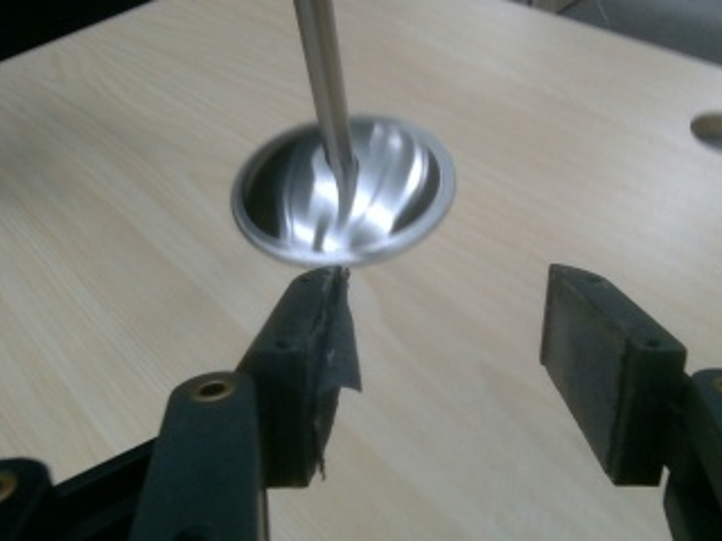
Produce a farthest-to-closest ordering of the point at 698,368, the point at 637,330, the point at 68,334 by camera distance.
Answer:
the point at 68,334 > the point at 698,368 > the point at 637,330

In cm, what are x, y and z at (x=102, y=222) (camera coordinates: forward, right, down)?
(33.9, -17.0, -3.2)

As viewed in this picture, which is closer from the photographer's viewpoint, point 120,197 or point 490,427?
point 490,427

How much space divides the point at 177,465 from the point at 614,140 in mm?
361

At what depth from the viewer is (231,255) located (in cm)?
30.7

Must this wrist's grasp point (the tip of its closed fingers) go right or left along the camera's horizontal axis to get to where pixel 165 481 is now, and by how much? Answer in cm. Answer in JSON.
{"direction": "left", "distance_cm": 3.8}

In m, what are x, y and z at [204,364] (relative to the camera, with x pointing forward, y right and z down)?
(0.263, -0.081, 0.049)

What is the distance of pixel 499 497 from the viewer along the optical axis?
0.205 meters

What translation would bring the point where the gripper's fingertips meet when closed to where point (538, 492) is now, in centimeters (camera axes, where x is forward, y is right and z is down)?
(9.2, 5.8, 8.9)

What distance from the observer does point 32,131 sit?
412mm

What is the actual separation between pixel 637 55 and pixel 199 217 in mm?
378

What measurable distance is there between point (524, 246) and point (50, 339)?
27.3cm

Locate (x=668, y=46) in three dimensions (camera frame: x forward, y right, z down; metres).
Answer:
(1.670, 1.111, -0.811)

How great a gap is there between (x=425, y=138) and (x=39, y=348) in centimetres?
26.8

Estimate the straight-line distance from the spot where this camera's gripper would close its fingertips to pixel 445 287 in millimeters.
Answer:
165

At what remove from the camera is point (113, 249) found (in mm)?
322

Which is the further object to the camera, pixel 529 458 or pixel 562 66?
pixel 562 66

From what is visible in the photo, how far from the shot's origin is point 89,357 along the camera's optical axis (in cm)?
27.4

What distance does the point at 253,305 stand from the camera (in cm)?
28.2

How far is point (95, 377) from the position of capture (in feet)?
0.871

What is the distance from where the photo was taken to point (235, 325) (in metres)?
0.275

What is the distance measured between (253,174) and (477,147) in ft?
0.518

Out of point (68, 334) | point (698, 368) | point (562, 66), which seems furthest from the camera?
point (562, 66)

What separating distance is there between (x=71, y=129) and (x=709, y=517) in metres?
0.468

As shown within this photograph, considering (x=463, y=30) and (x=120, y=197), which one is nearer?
(x=120, y=197)

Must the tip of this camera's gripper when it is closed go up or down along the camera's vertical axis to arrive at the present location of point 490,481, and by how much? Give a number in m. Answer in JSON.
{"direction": "down", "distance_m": 0.085}

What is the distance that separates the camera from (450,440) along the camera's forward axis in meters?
0.222
